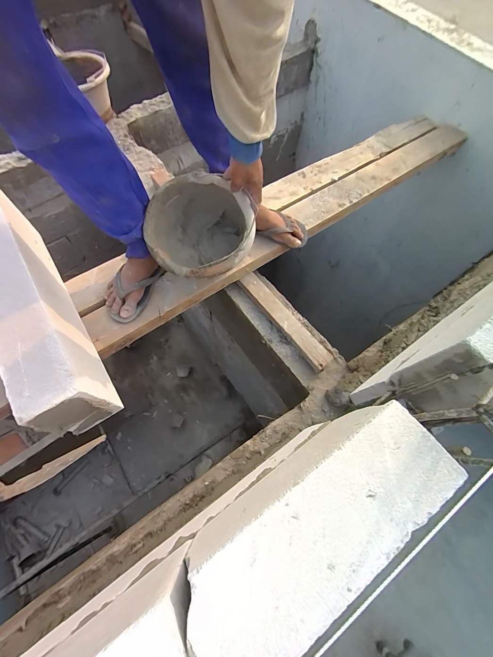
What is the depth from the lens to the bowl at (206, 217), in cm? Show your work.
Opposite edges: (142, 225), (255, 225)
Physical size across the line of sight ~ 28.0 cm
Apparent size = 255 - 142 = 113 px
Focal length ~ 280 px
Depth = focal length * physical size / apparent size = 280 * 28.0 / 113 = 69.4 cm
